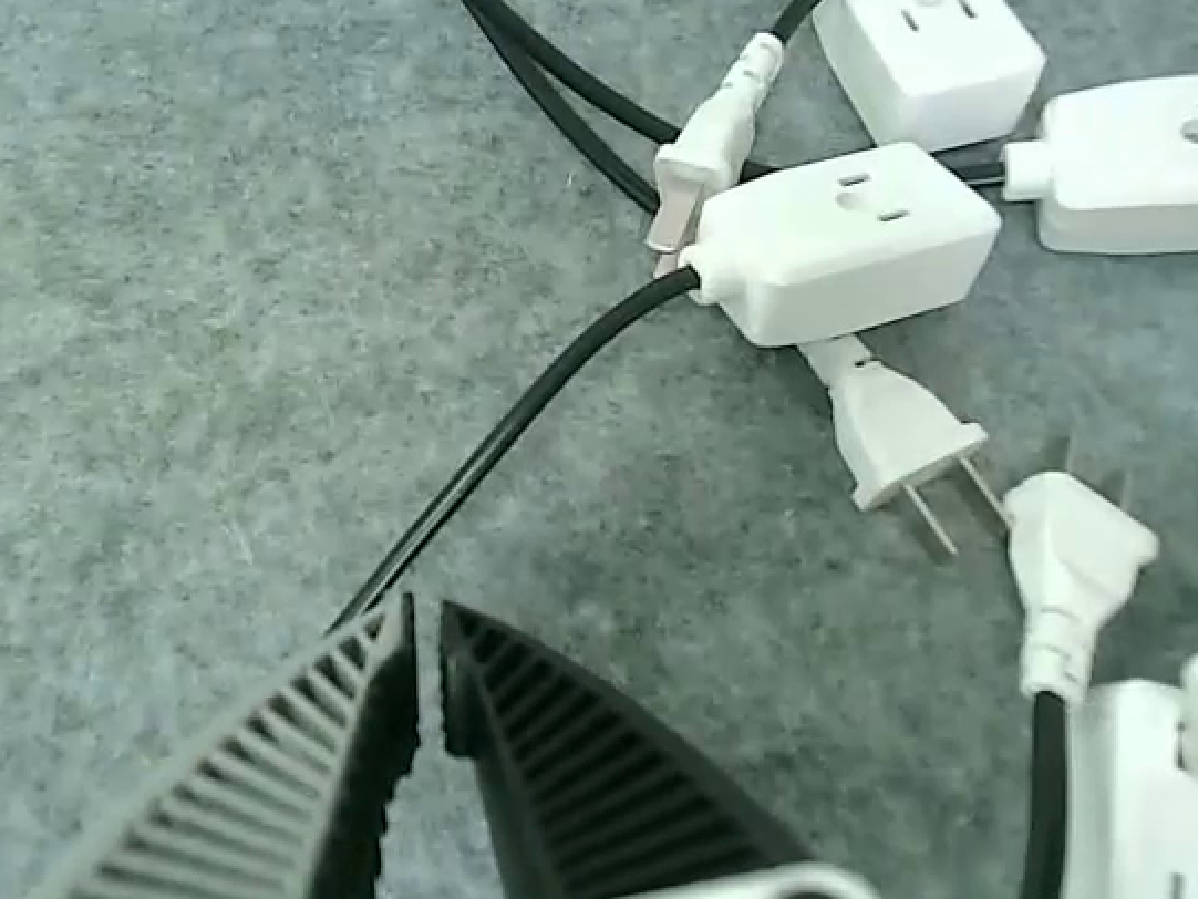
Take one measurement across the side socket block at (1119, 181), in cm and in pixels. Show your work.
True size ≈ 3.3 cm
Opposite edges: (1119, 83), (1119, 253)
Apparent size = 253 − 83 = 170 px
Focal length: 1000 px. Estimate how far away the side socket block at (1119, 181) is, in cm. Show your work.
Depth = focal length × true size ÷ apparent size = 1000 × 3.3 ÷ 170 = 19.4 cm
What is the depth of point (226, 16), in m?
0.24
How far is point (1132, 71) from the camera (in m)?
0.22
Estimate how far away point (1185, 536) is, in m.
0.18
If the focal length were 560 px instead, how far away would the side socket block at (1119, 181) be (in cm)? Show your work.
Depth = focal length × true size ÷ apparent size = 560 × 3.3 ÷ 170 = 10.9 cm
